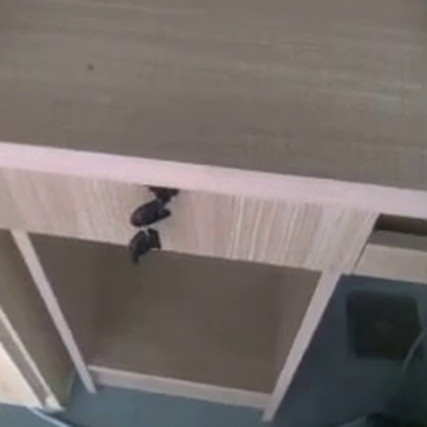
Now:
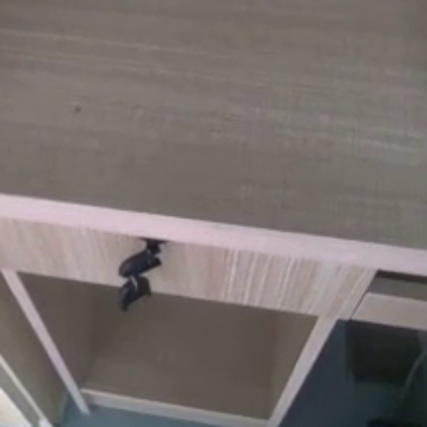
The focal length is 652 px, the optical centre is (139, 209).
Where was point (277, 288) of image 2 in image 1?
[281, 241]
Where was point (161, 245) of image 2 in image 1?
[171, 194]
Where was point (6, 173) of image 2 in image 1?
[24, 125]
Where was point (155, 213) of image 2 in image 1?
[165, 159]
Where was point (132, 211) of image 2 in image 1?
[142, 158]
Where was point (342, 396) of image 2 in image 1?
[344, 373]
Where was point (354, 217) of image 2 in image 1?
[355, 161]
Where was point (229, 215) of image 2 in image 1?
[236, 161]
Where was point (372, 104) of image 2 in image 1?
[370, 59]
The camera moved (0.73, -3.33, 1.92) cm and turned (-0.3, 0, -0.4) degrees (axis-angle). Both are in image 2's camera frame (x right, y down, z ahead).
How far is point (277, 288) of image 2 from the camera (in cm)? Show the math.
In image 1: (281, 241)
Lens distortion: small
With the camera's turn undone = (281, 241) rotated by (0.3, 0, 0.4) degrees = (281, 239)
Parallax in y = 239 - 288 = -49 px
Pixels from centre = 239 - 209 = 30 px
Depth = (focal length × move down - pixels from centre × move ahead) / parallax = (652 × (-3.33) - 30 × 1.92) / (-49) = (-2171.16 - 57.6) / (-49) = -2228.76 / (-49) = 45.5 cm
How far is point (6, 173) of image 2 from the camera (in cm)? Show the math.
In image 1: (24, 125)
Lens distortion: small
With the camera's turn undone = (24, 125) rotated by (0.3, 0, 0.4) degrees = (25, 121)
Parallax in y = 121 - 173 = -52 px
Pixels from centre = 121 - 209 = -88 px
Depth = (focal length × move down - pixels from centre × move ahead) / parallax = (652 × (-3.33) - (-88) × 1.92) / (-52) = (-2171.16 - (-168.96)) / (-52) = -2002.2 / (-52) = 38.5 cm
